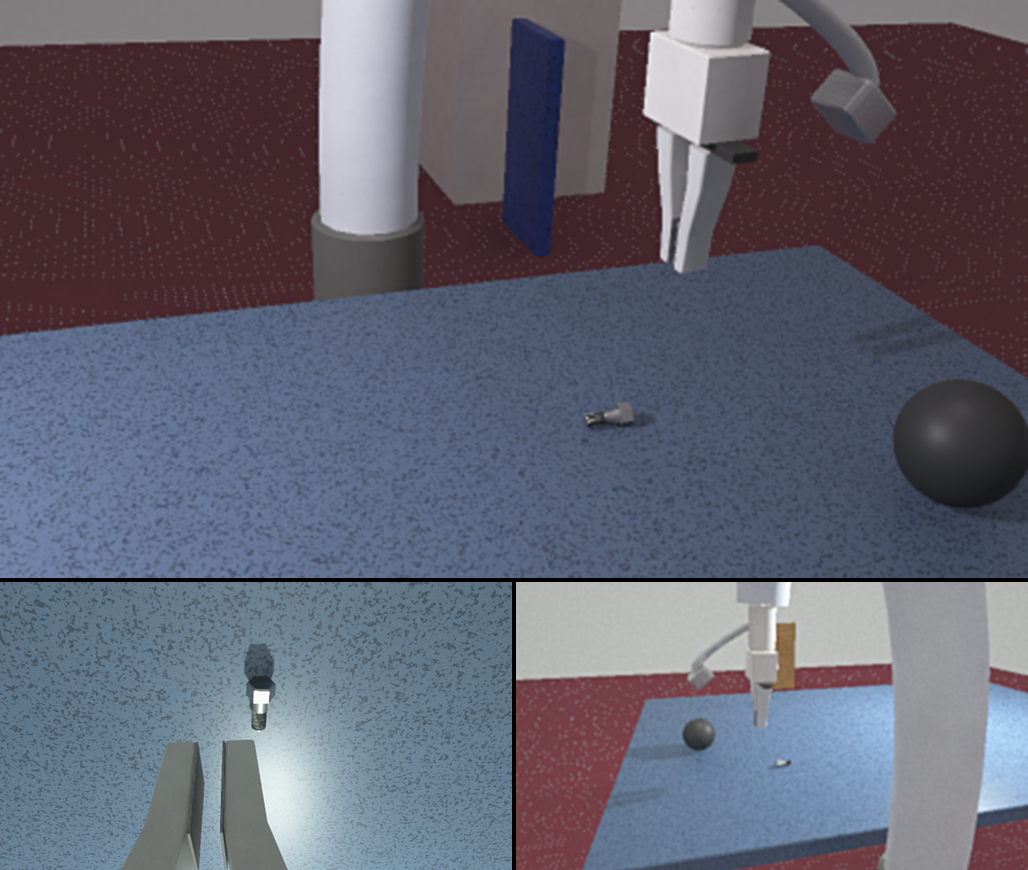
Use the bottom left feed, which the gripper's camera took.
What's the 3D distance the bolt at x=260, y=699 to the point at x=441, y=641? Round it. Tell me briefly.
My estimate is 0.09 m.

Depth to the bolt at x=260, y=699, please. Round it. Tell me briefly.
The camera is 0.20 m from the bolt at x=260, y=699.

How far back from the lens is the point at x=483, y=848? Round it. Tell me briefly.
It's roughly 0.32 m from the lens.

